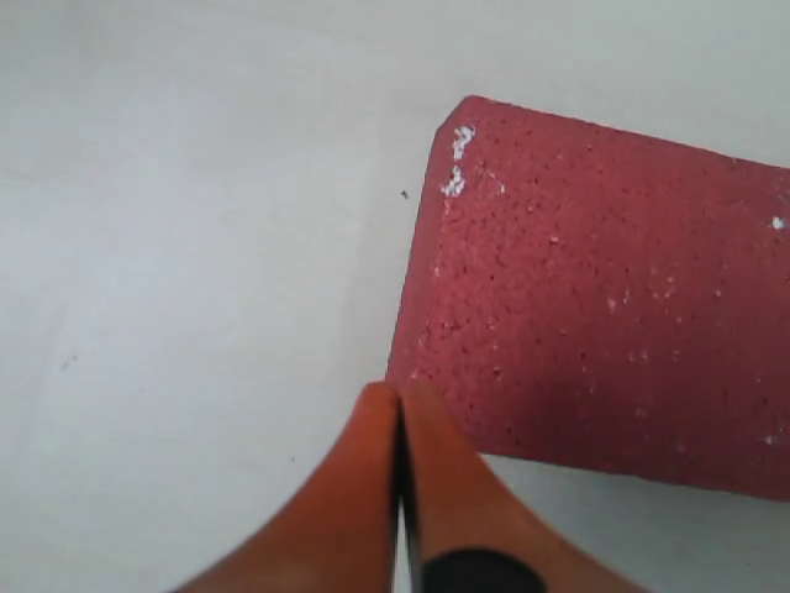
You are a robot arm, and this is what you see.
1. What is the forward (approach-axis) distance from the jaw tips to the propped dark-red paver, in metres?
0.088
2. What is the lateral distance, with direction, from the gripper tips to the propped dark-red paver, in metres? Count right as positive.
+0.067
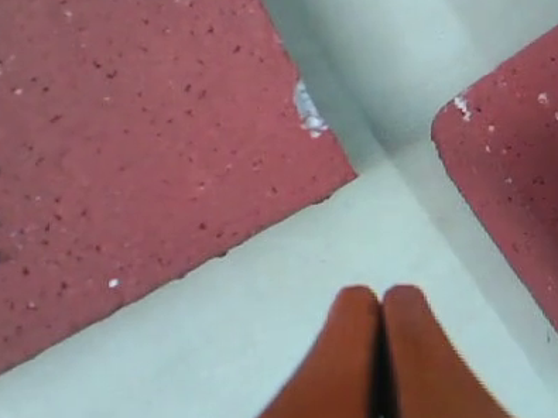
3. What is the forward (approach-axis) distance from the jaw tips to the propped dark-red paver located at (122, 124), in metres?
0.076
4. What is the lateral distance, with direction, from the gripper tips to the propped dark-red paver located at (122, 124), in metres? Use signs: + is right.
-0.068
